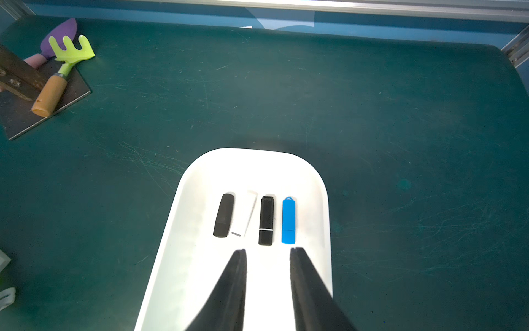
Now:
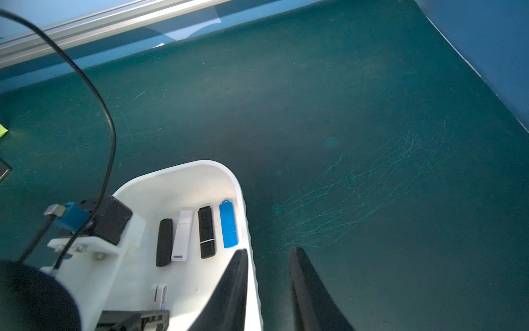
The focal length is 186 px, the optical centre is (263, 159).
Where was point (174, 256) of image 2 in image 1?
[232, 232]
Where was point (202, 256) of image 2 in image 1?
[260, 242]
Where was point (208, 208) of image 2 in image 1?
[272, 199]
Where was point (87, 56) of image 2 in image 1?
[180, 14]
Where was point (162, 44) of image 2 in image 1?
[250, 27]
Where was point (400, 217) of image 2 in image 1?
[462, 284]
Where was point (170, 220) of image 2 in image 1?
[233, 197]
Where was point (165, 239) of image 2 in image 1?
[225, 213]
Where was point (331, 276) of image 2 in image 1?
[380, 314]
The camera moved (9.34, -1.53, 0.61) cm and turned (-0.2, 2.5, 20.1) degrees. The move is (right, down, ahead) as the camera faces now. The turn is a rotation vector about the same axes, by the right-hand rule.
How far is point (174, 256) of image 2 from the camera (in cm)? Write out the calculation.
In image 1: (232, 232)
Lens distortion: small, but non-square pixels can throw off triangulation
Depth by eye: about 23.8 cm
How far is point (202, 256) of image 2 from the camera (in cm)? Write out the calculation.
In image 1: (260, 242)
Lens distortion: small, but non-square pixels can throw off triangulation
Depth by eye: about 23.1 cm
